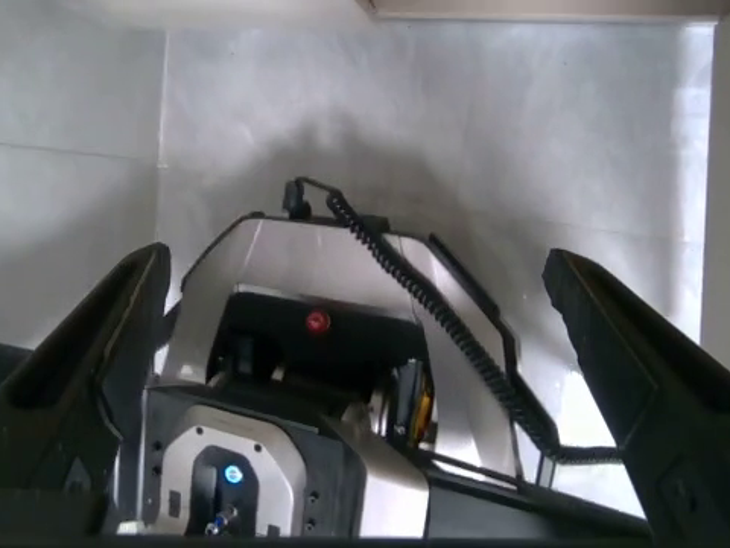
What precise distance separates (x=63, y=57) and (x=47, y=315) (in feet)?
1.349

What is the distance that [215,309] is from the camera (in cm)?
67.9

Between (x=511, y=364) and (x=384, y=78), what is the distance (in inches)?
19.71

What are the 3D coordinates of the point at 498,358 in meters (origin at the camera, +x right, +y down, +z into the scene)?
(0.153, 0.099, 0.597)

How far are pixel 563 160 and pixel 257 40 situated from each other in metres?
0.552

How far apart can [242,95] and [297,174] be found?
177 mm

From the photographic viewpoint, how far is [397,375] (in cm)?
63.6

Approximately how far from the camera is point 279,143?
0.889m

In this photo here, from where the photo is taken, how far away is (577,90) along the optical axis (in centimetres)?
75.7

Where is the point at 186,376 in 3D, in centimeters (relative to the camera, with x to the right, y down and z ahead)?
(-25.8, 14.7, 69.3)

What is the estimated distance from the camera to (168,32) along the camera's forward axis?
0.906 m

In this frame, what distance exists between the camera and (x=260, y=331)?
66.7 cm

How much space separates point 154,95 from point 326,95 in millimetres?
343

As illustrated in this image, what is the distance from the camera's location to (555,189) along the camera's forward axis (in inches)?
31.31

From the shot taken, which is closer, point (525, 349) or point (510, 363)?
point (510, 363)

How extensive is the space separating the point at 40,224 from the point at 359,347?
0.538 meters

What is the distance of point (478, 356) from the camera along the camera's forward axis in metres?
0.590

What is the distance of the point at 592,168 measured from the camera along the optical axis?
0.777 m

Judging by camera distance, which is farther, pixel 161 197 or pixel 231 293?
pixel 161 197

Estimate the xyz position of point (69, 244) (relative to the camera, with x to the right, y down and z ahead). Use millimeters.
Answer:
(-501, -50, 798)
